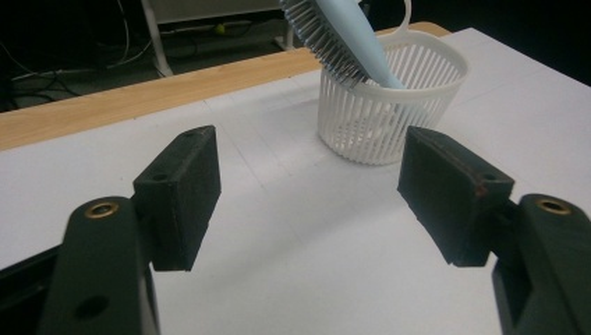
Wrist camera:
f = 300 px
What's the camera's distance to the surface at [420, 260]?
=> The estimated depth of the surface at [420, 260] from the camera is 244 millimetres.
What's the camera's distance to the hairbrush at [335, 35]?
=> The estimated depth of the hairbrush at [335, 35] from the camera is 204 millimetres.
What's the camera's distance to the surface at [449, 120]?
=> The estimated depth of the surface at [449, 120] from the camera is 376 millimetres.
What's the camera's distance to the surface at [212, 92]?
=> The estimated depth of the surface at [212, 92] from the camera is 406 millimetres.
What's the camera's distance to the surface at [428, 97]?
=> The estimated depth of the surface at [428, 97] from the camera is 247 millimetres.
